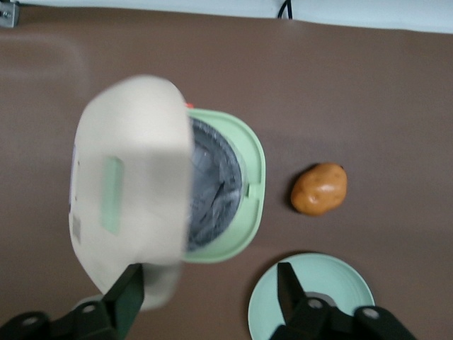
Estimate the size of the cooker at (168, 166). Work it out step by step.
True size ≈ 12.4 cm
Edge pixels: (158, 305), (175, 87)
Apparent size = sqrt((175 - 158)^2 + (305 - 87)^2) = 219 px
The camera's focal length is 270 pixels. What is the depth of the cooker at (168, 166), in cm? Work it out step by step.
Distance = focal length * true size / apparent size = 270 * 12.4 / 219 = 15.3 cm
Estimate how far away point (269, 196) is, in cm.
44.7
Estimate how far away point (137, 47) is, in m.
0.451
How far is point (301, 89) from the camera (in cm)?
44.6
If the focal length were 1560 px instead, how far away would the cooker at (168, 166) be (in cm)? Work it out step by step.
Distance = focal length * true size / apparent size = 1560 * 12.4 / 219 = 88.3 cm
